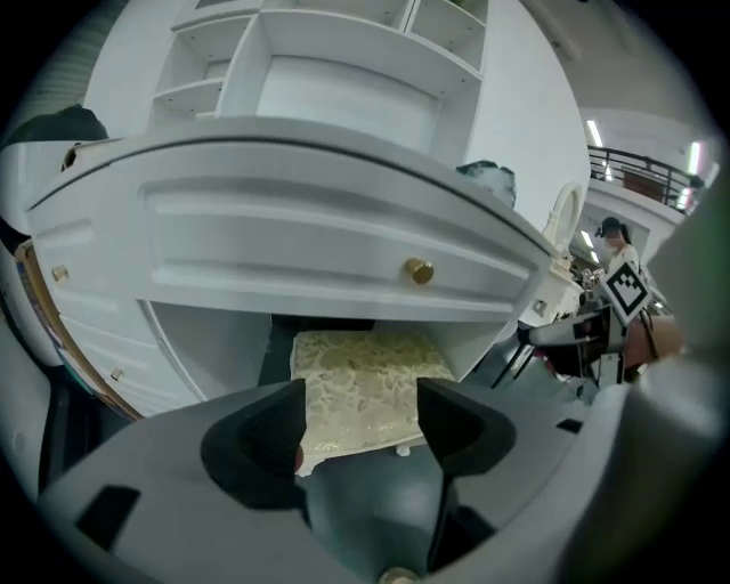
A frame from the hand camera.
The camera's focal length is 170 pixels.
Relative to the camera, is the point at 503,274 farther off than the point at 258,151? Write 1 for yes and 0 for no.
1
How far does the point at 281,307 sit from the point at 366,153? (Unit: metres) Roughly is fine.
~0.15 m
dist the point at 412,176 to the point at 258,151? (Unit: metres) Roughly is fine.
~0.12 m
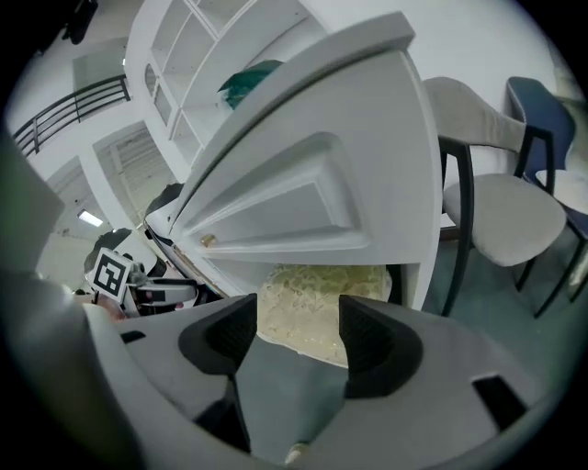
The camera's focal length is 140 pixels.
Relative to the camera, is the point at 231,229 farther off than the point at 220,240? Write 1 for yes and 0 for no.
0
How far does the point at 205,279 sit from the point at 383,279? (Unit: metres) Roughly is fine.
~1.00 m
dist the point at 209,276 to the point at 220,240? (Unit: metres) Roughly is fine.
~0.66 m
